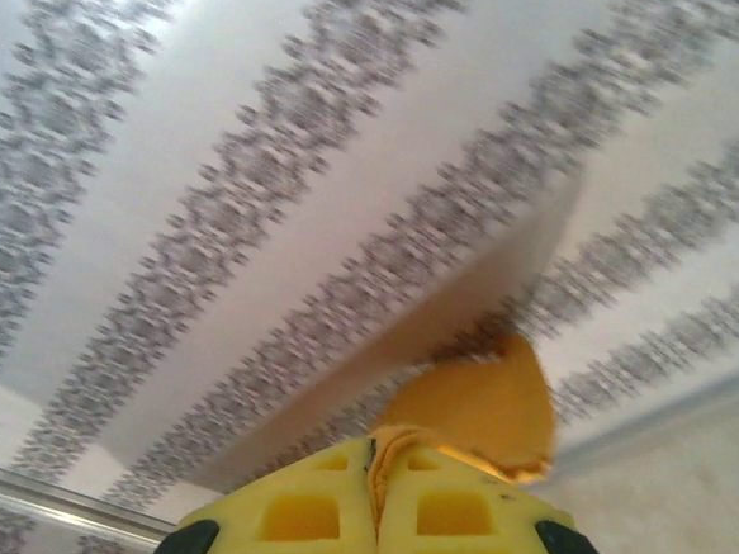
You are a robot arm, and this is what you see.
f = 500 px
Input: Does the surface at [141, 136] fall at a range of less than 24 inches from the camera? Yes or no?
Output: Yes
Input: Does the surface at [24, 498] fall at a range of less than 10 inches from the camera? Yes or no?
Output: No
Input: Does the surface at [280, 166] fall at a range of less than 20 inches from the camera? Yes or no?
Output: Yes
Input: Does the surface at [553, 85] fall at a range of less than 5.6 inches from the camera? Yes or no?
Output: No
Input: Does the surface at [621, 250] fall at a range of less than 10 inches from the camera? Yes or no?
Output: No
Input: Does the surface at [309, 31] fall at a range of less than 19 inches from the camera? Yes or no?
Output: Yes
